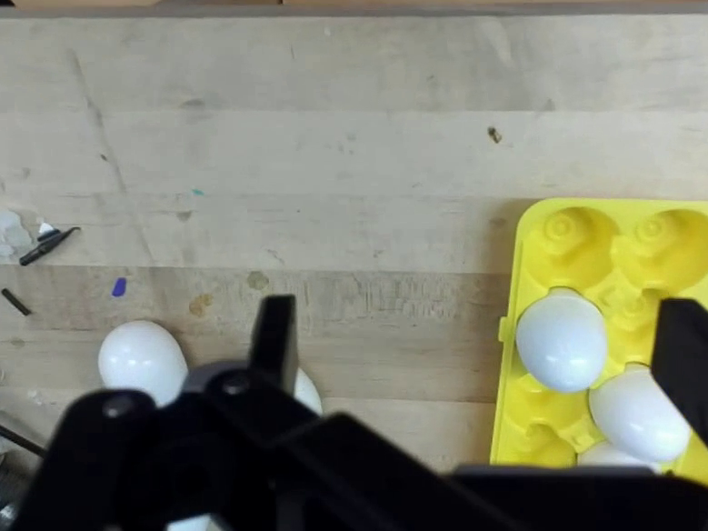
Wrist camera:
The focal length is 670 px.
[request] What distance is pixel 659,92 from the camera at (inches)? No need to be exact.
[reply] 12 in.
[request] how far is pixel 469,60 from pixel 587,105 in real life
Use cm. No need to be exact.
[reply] 6 cm.
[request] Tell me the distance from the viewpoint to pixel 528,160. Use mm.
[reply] 336 mm.
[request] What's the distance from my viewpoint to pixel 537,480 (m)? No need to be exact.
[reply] 0.10 m.
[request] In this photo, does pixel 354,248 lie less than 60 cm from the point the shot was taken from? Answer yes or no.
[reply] Yes.
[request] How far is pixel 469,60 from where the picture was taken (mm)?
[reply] 313 mm.
